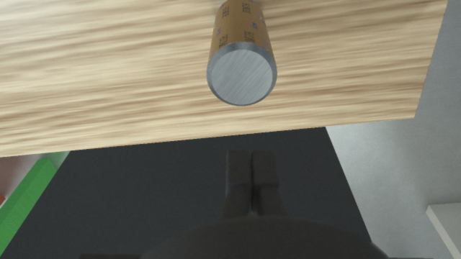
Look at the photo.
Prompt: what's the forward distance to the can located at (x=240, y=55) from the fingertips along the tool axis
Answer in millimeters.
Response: About 109 millimeters.

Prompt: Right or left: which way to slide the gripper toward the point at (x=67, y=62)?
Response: Confirmed: left.

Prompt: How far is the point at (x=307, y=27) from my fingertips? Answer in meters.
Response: The gap is 0.255 meters.

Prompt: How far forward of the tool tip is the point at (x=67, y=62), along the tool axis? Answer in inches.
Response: Estimated 9.7 inches.

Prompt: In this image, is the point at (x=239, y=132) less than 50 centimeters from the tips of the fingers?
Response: Yes

